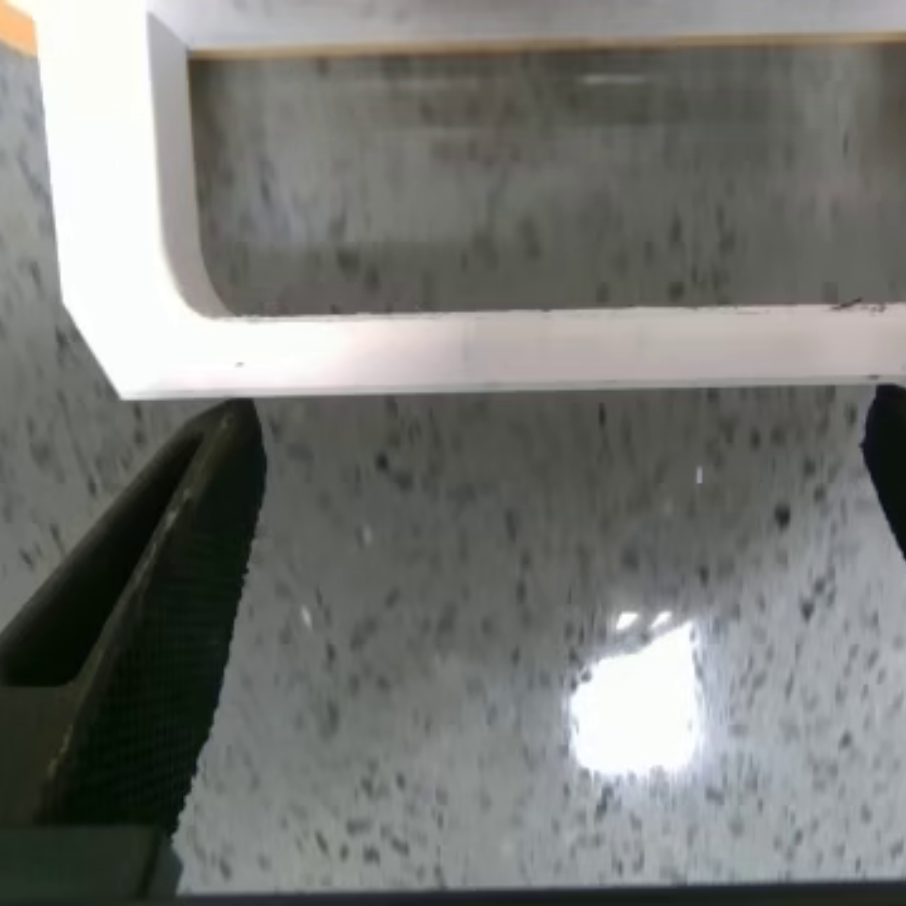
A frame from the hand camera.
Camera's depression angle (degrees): 82°
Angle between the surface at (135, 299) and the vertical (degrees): 83°
